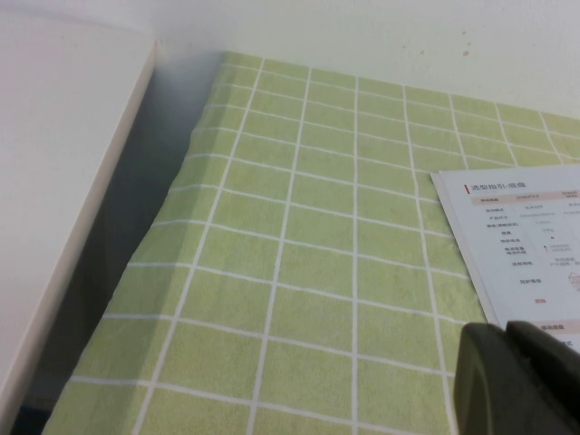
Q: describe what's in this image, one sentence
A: A green surface with a white grid pattern, with a white printed sheet on the right, a white panel along the left edge, and part of a black gripper at the bottom right.
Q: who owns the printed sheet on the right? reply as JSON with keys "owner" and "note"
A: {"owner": null, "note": "can't tell who owns the sheet from the photo"}
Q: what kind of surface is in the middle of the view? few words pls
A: green surface with white grid lines
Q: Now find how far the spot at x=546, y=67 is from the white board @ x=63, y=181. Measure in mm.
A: about 479 mm
